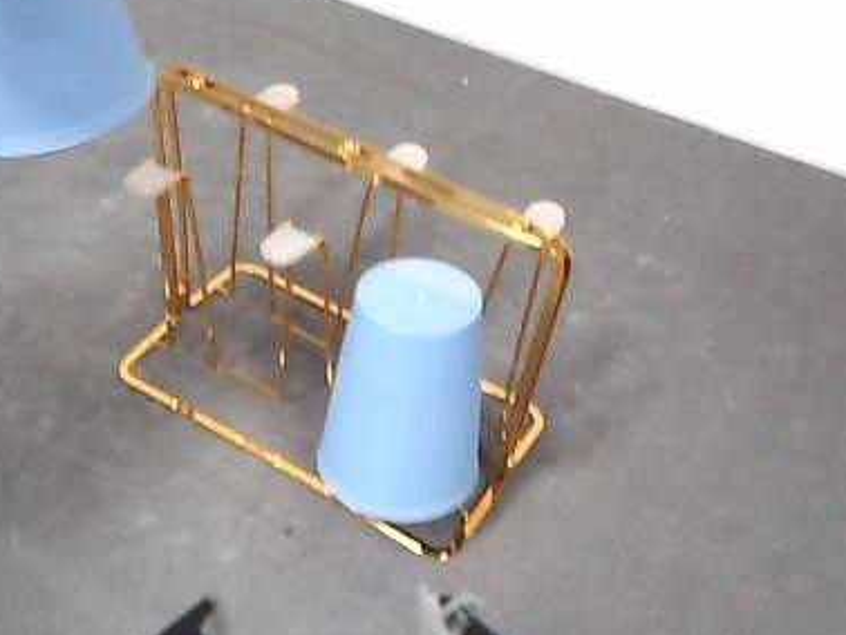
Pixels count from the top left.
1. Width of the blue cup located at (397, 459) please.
0.067m
